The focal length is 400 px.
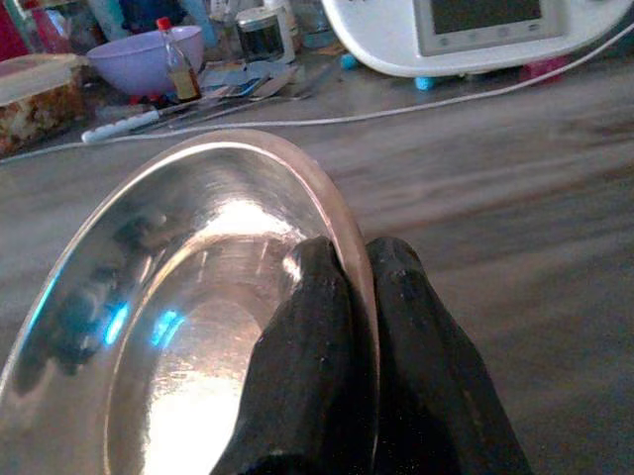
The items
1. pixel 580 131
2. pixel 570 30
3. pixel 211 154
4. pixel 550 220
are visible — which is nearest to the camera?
pixel 211 154

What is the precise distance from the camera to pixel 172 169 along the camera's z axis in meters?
0.147

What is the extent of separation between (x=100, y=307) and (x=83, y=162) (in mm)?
263

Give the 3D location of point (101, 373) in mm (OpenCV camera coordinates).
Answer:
(-84, 55, 155)

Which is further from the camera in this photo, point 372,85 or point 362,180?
point 372,85

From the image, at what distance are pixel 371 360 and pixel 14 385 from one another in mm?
143

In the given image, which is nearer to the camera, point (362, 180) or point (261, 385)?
point (261, 385)

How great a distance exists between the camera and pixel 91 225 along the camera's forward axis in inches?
6.15

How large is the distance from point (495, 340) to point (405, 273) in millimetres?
78

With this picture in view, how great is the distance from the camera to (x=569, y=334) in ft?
0.424

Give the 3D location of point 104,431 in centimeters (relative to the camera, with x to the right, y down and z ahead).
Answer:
(-7.8, 7.3, 14.5)

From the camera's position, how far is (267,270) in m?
0.143

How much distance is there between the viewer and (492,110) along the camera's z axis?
28.8 centimetres

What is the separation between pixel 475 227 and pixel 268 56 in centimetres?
38.6

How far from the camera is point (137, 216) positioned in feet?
0.517

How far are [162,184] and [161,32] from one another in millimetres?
359

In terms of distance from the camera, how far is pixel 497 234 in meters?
0.175

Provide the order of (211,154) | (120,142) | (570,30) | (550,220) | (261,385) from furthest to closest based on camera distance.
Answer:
1. (120,142)
2. (570,30)
3. (550,220)
4. (211,154)
5. (261,385)

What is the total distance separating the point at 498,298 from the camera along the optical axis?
14.6 centimetres

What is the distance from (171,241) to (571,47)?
32.3 centimetres

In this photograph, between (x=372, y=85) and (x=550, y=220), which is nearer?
(x=550, y=220)

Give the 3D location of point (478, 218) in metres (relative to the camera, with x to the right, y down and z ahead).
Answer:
(0.075, -0.006, 0.187)

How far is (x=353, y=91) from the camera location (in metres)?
0.373
